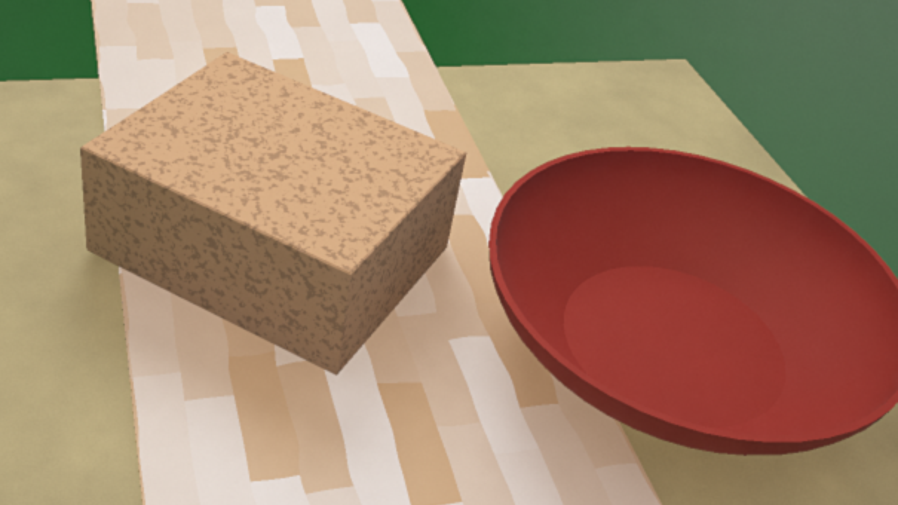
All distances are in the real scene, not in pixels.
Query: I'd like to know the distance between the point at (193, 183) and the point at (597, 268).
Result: ~21.0 centimeters
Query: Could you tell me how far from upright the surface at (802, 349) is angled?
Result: ~58 deg
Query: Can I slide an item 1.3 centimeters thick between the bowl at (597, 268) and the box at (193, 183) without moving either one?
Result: Yes
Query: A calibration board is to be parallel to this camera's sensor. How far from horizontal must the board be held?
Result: ~51 deg
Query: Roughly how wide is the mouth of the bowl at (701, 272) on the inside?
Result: ~19.1 centimeters
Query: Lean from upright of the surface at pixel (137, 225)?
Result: ~0 deg
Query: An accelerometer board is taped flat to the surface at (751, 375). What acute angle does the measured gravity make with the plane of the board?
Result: ~90 deg
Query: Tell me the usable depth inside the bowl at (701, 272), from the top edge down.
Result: ~4.4 centimeters
